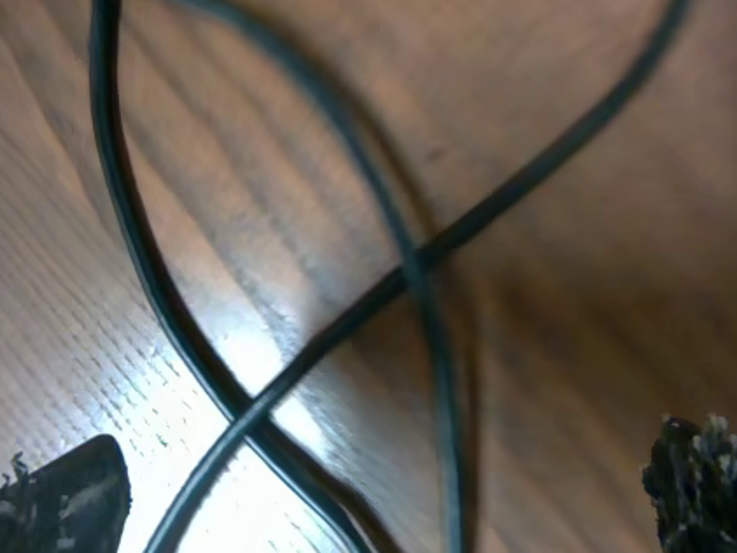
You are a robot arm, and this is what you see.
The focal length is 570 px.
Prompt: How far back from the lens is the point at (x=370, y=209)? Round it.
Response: 13 cm

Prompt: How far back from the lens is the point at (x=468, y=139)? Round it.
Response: 13 cm

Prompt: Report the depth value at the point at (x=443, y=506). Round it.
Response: 13 cm

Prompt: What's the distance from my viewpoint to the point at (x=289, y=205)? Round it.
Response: 14 cm

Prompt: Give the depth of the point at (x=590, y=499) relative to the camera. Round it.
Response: 13 cm

